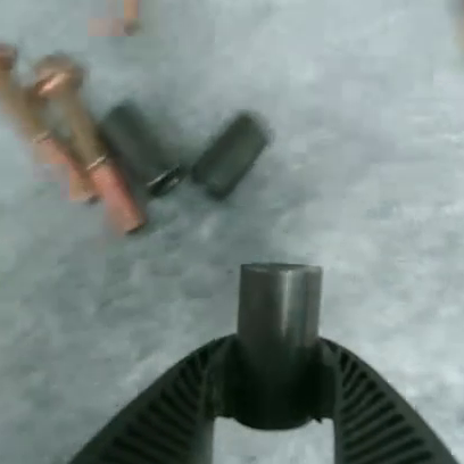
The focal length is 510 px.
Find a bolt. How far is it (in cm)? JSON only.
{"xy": [58, 77], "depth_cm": 20.0}
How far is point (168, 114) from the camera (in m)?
0.21
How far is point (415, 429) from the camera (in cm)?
9.1
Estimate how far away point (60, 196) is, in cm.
19.8
